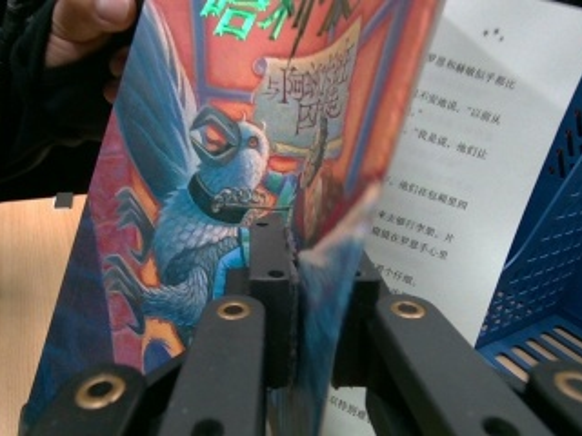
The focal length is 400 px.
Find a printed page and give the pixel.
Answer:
(470, 137)

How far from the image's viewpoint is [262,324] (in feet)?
0.206

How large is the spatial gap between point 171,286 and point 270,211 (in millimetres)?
42

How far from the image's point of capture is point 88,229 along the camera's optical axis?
138mm

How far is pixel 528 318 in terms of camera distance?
0.383 meters

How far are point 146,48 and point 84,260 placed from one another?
7.9 centimetres

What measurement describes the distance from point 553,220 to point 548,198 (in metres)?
0.120

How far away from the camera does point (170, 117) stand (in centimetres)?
12.1

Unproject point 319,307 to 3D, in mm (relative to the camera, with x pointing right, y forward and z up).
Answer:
(5, 74, -17)

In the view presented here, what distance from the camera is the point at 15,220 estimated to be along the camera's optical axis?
431 mm

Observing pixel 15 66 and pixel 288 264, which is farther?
pixel 15 66

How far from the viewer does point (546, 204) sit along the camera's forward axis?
0.420 m

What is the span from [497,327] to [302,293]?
0.338m

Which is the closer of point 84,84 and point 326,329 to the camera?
point 326,329

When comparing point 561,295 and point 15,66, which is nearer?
point 15,66

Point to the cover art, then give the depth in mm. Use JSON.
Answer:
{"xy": [215, 182], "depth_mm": 117}

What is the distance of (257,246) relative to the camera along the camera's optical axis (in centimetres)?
8.5

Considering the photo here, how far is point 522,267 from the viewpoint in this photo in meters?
0.324

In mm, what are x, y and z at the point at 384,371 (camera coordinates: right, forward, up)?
(16, 69, -26)
